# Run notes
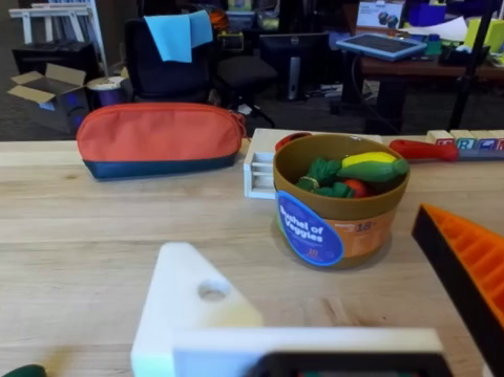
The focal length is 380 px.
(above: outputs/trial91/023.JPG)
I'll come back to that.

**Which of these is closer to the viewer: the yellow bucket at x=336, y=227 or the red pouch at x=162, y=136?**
the yellow bucket

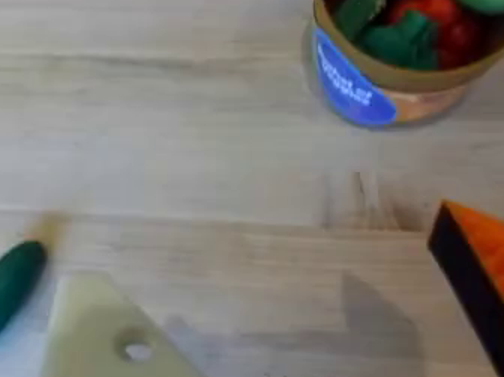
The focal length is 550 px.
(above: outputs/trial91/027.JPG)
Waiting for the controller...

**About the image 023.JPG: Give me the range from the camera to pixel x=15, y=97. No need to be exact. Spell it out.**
twelve feet

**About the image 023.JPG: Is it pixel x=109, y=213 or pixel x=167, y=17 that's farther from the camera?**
pixel x=167, y=17

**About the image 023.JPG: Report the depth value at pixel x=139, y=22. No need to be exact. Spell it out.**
six feet

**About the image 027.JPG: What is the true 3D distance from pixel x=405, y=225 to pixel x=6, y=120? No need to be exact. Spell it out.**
one foot

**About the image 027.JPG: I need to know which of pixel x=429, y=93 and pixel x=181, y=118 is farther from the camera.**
pixel x=181, y=118

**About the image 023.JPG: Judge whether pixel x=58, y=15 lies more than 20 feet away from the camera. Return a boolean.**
false

